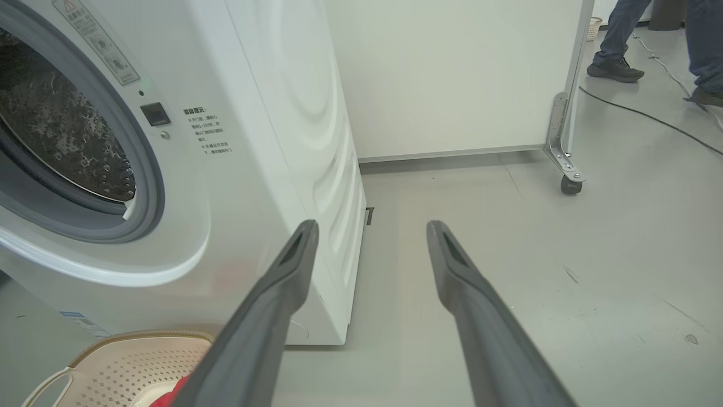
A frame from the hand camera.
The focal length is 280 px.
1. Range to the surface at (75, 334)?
approximately 65.5 cm
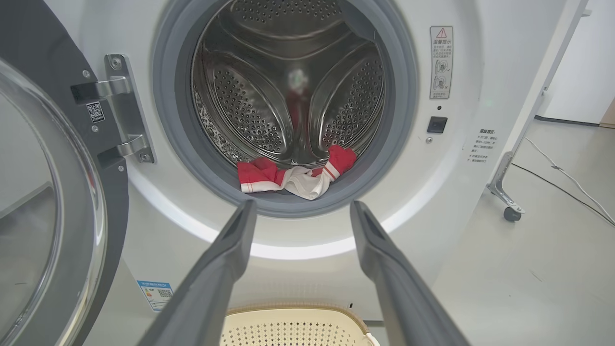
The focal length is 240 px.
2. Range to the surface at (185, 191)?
approximately 34.5 cm
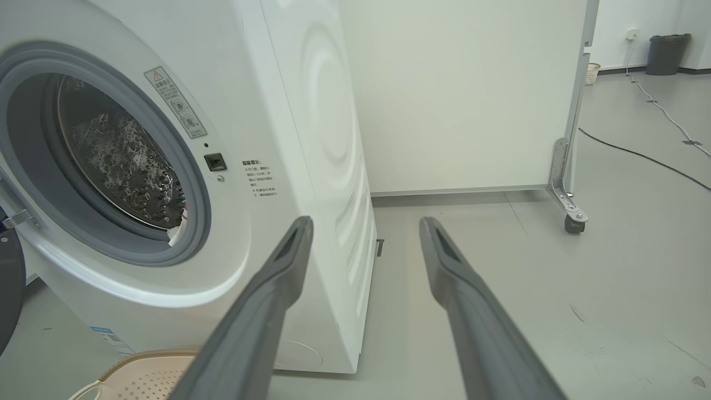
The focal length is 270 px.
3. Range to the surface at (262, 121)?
approximately 26.8 cm
